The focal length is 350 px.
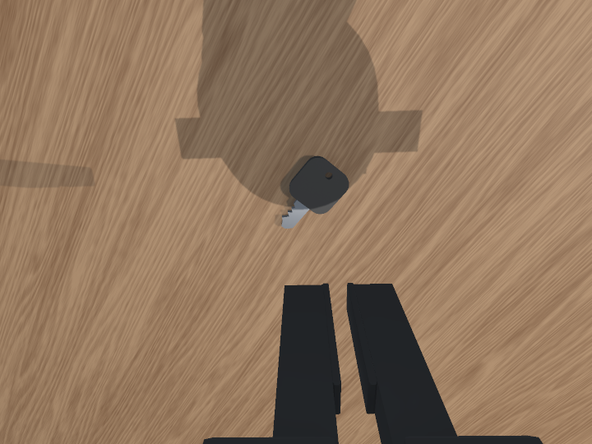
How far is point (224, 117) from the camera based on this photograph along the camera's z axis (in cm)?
17.4

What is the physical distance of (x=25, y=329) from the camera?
9.18 inches

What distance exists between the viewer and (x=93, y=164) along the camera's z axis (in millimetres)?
184

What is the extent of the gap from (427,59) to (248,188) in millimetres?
107

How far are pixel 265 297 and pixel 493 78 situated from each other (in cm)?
17.2

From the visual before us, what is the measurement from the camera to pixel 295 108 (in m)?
0.172

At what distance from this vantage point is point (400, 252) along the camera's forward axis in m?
0.208

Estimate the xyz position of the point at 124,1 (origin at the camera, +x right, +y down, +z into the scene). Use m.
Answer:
(-0.074, -0.096, 0.152)

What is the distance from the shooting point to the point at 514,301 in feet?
0.736

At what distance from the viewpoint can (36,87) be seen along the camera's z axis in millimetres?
167

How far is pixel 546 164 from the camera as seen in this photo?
7.26 inches

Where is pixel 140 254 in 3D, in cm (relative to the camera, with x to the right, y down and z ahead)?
(-9.3, 1.9, 20.8)

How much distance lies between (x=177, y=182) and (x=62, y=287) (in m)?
0.107

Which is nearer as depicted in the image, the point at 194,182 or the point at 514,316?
the point at 194,182

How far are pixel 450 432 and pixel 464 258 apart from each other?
16.5cm

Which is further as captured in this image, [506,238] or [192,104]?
[506,238]

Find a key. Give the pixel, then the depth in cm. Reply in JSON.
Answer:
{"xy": [315, 190], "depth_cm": 18.7}

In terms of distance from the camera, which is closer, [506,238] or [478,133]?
[478,133]
